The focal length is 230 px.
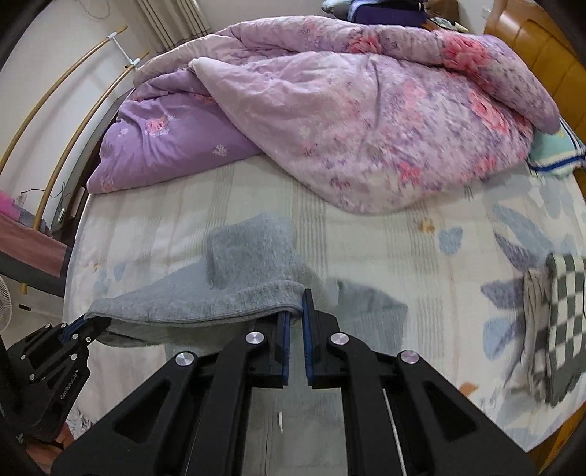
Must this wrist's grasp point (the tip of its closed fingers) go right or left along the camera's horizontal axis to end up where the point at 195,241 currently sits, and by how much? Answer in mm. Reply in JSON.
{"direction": "left", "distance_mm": 228}

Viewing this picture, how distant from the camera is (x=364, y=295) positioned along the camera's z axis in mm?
381

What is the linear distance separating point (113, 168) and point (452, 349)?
1.092 meters

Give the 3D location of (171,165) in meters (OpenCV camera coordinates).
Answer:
(-0.340, -0.209, 0.540)

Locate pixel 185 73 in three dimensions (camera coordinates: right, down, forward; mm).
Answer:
(-386, -598, 578)

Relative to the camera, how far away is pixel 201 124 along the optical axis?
1.689ft

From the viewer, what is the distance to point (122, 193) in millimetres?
636

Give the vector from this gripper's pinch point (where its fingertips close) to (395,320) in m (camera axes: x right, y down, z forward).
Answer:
(0.179, 0.106, 0.225)

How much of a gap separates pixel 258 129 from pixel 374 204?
0.298 metres

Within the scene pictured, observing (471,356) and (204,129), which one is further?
(204,129)

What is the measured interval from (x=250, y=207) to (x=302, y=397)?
40.2 cm

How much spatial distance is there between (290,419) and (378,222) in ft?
1.386

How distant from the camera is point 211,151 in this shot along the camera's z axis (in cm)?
51.2

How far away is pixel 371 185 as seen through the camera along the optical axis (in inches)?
15.56

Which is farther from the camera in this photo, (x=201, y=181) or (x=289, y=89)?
(x=201, y=181)

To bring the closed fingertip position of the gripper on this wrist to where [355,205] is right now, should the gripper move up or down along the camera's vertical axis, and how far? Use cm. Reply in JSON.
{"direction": "up", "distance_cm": 10.5}

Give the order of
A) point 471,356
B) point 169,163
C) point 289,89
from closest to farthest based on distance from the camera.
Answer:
point 471,356 < point 289,89 < point 169,163

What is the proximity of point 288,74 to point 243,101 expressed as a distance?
124mm

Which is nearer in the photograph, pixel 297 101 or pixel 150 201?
pixel 297 101

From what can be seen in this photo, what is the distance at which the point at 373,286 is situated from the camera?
38.4 centimetres

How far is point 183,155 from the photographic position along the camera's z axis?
1.714ft

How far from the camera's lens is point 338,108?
0.389 meters

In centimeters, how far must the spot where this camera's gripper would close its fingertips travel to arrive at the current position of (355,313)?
28.3

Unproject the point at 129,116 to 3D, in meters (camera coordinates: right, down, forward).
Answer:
(-0.664, -0.502, 0.636)

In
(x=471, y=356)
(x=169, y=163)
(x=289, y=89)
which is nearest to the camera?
(x=471, y=356)

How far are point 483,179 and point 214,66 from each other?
74.7cm

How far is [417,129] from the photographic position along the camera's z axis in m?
0.342
